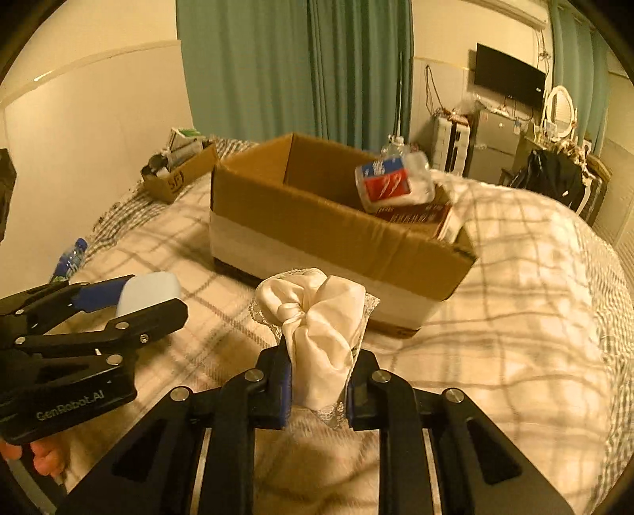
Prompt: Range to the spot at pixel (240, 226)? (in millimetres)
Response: 183

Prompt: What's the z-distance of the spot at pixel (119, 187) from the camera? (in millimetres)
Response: 562

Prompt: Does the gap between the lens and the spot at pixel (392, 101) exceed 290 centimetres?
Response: no

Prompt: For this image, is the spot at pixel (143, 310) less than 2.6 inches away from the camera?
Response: no

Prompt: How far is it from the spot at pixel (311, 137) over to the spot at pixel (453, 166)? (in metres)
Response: 1.806

